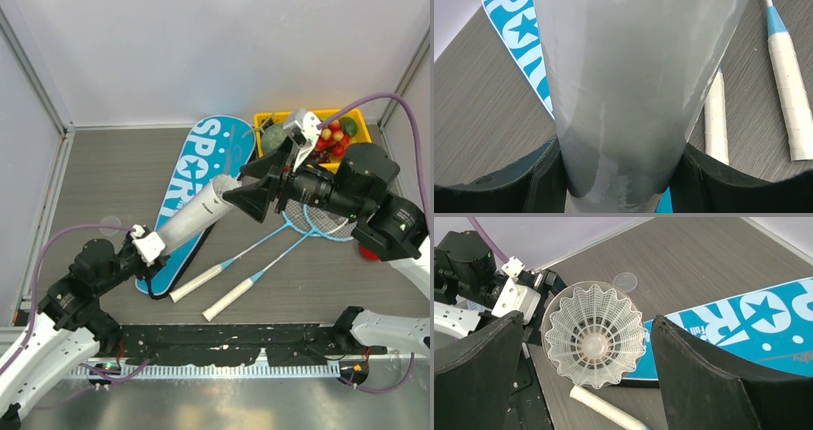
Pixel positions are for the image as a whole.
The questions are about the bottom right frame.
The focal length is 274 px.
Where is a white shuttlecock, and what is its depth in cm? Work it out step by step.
Position in the image: (593, 343)
Endpoints: (562, 297), (625, 374)
Span in pixels = √((625 − 562)² + (374 − 297)²) = 99 px
Physical span ≈ 6.4 cm
Depth = focal length × physical span ÷ span in pixels = 274 × 6.4 ÷ 99 = 17.7 cm
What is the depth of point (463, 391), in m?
0.082
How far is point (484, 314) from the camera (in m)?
0.561
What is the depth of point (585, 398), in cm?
54.4
